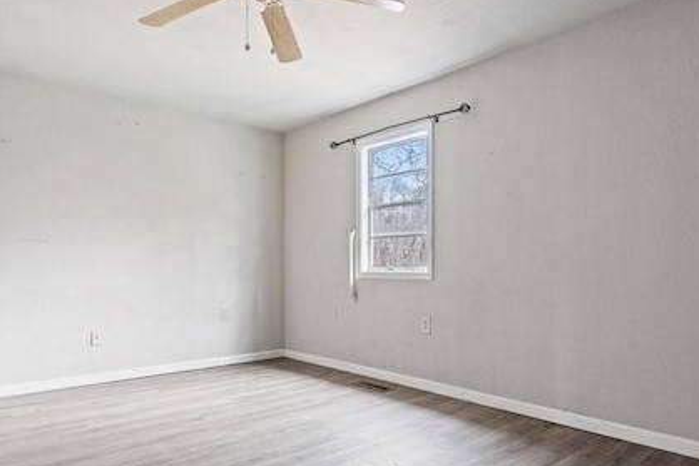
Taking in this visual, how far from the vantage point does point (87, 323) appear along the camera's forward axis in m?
4.35

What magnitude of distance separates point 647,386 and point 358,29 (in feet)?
8.94

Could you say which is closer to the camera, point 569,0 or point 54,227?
point 569,0

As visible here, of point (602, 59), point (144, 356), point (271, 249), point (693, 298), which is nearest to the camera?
point (693, 298)

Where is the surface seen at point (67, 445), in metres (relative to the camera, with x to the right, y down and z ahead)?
(-1.54, 1.18, 2.80)

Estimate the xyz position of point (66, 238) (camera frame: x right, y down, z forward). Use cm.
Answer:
(-232, 6, 432)

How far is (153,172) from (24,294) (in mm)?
1441

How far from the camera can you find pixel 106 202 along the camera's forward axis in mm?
4512

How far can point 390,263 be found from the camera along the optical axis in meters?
4.35

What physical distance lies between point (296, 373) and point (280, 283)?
1.25m

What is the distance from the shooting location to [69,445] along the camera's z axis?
2800mm

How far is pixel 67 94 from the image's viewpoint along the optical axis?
440 cm

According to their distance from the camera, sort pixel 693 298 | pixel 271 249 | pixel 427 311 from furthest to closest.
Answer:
pixel 271 249, pixel 427 311, pixel 693 298

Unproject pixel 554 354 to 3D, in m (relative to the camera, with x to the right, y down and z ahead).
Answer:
(1.31, 0.78, 2.94)

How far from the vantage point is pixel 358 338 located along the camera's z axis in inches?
178

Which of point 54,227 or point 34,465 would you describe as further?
point 54,227

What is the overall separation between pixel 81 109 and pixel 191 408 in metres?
2.71

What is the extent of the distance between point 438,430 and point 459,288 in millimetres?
1143

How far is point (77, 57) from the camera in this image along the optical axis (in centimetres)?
379

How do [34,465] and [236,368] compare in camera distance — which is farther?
[236,368]

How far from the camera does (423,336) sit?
3888 mm

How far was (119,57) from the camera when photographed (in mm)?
3764

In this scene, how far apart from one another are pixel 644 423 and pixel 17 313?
451 cm
